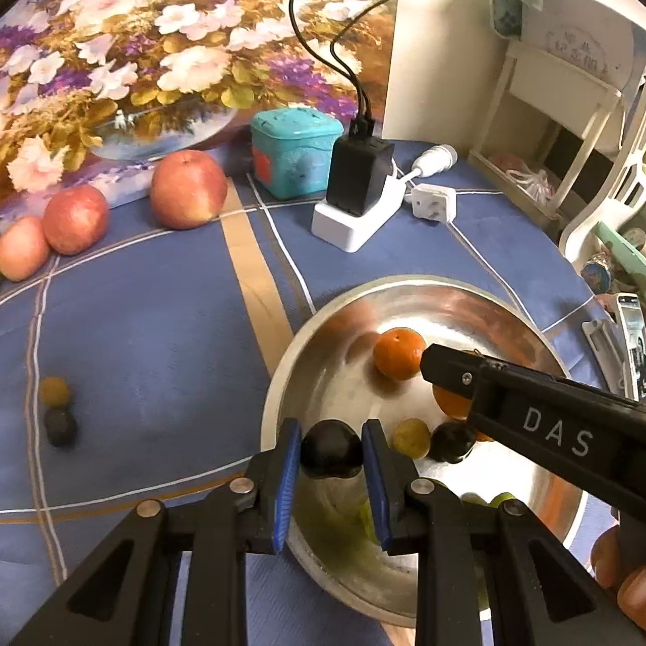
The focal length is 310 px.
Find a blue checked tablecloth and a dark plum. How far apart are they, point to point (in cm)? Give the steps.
Blue checked tablecloth: pixel (145, 354), depth ≈ 19.1 cm
Dark plum: pixel (331, 448), depth ≈ 11.6 cm
Offset in the image plane ≈ 13.3 cm
Depth offset = 19.1 − 11.6 = 7.5 cm
Total distance = √(offset in the image plane² + depth offset²) = √(13.3² + 7.5²) = 15.3 cm
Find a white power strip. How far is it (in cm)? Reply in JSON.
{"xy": [347, 227], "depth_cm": 25.0}
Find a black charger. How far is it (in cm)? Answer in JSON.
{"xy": [360, 175], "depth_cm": 21.5}
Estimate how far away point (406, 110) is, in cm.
39.3
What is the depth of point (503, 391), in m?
0.07
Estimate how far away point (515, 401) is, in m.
0.06
